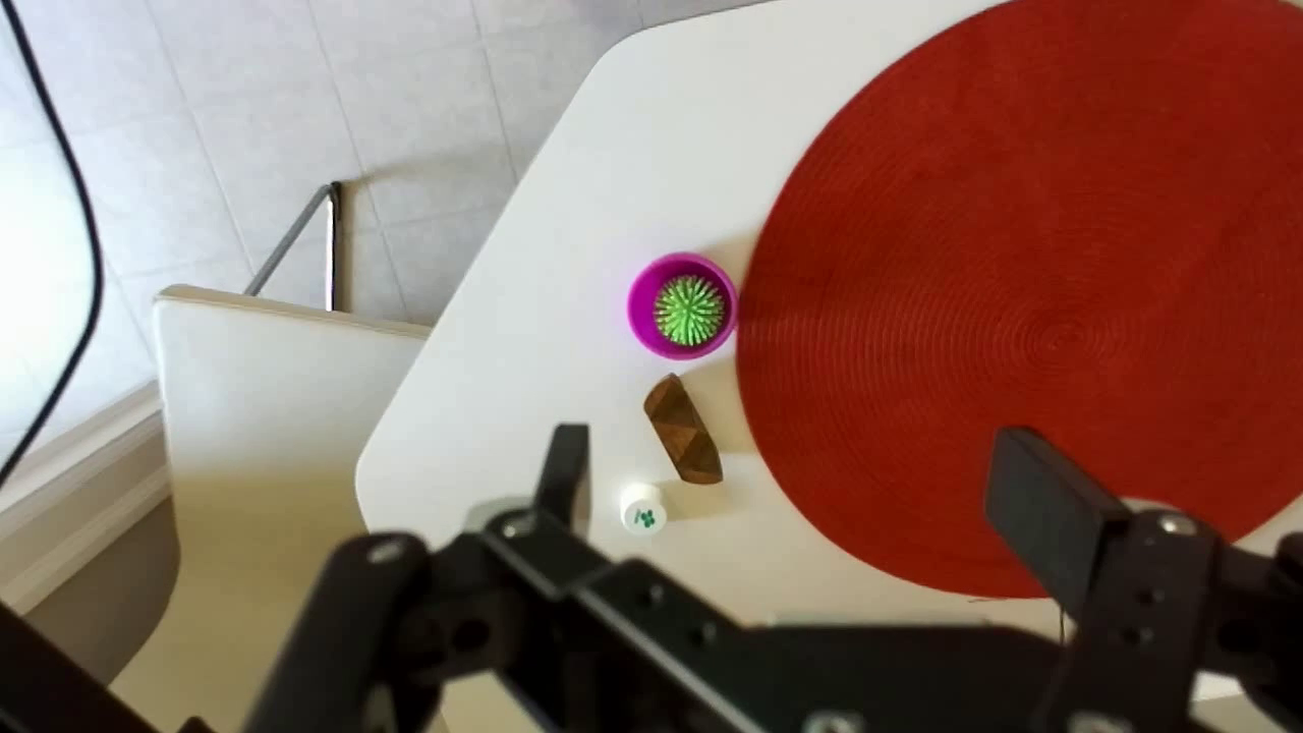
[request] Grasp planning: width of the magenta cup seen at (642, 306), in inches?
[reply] around 2.3 in
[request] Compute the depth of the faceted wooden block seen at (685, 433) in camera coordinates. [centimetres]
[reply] around 43.6 cm
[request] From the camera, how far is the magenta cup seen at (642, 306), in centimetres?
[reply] around 40.1 cm
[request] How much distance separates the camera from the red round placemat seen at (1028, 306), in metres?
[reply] around 0.420 m
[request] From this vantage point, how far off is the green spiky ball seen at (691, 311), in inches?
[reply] around 15.6 in
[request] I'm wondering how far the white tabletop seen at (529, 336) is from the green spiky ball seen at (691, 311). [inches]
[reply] around 4.1 in
